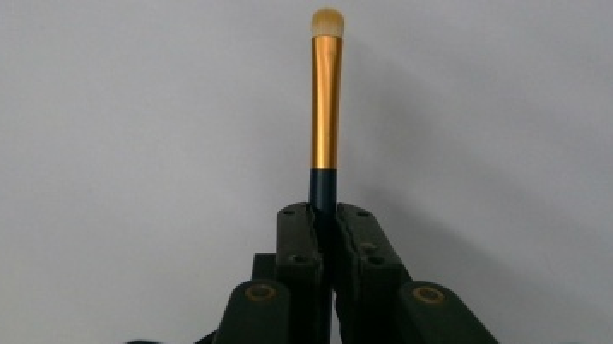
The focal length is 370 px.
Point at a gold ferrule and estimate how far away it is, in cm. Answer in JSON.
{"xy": [324, 43], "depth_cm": 8.2}
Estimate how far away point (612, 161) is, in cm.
12.0
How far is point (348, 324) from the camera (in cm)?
7.6
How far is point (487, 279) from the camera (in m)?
0.123
